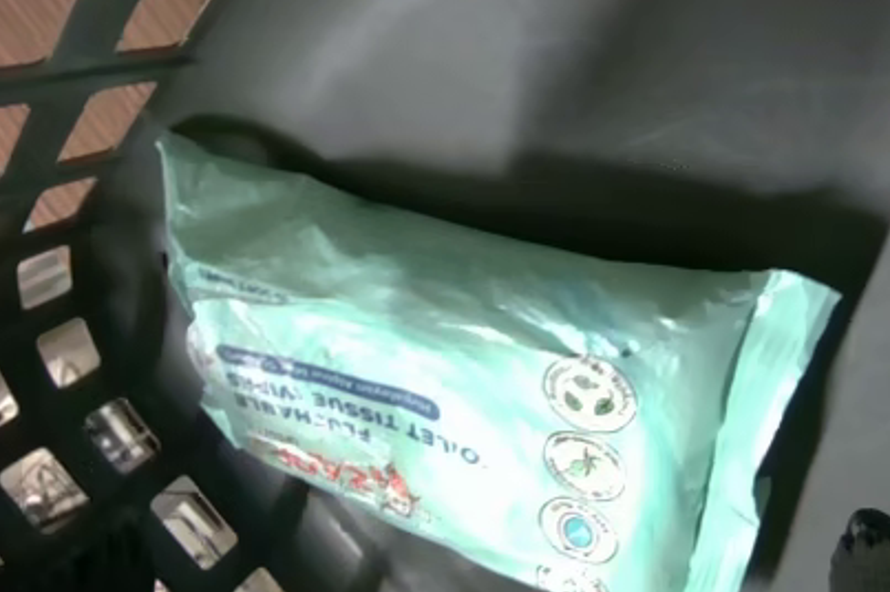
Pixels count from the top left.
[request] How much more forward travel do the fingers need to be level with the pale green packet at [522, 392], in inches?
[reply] 1.0 in
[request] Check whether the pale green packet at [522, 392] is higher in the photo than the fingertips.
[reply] yes
